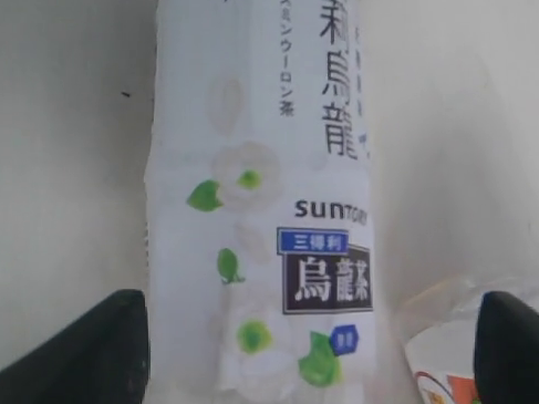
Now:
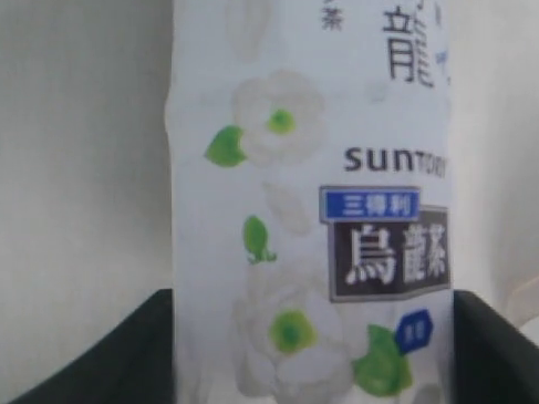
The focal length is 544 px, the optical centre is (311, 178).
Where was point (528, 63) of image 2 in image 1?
[409, 103]
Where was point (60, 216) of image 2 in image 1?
out of view
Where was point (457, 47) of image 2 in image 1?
hidden
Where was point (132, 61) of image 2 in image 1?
[38, 127]
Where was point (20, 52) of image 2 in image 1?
out of view
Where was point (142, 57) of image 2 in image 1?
[47, 122]
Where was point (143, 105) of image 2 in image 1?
[50, 166]
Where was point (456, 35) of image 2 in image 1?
hidden
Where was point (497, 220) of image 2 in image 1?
[390, 244]
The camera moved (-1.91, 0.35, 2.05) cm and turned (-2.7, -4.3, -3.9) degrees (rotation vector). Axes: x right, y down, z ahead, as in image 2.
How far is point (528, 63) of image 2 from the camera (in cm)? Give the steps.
Match in image 1: (409, 103)
Lens distortion: small
With the camera's turn undone = (409, 103) rotated by (2.7, 4.3, 3.9) degrees = (459, 84)
Shift in x = 459 - 528 = -69 px
Pixels from centre = 459 - 311 = 148 px
Depth = (focal length * move right - pixels from centre * move ahead) / shift = (544 * (-1.91) - 148 * 2.05) / (-69) = (-1039.04 - 303.4) / (-69) = -1342.44 / (-69) = 19.5 cm
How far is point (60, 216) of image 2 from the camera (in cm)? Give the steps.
Match in image 1: out of view, so can't triangulate
Depth by eye: about 14.2 cm
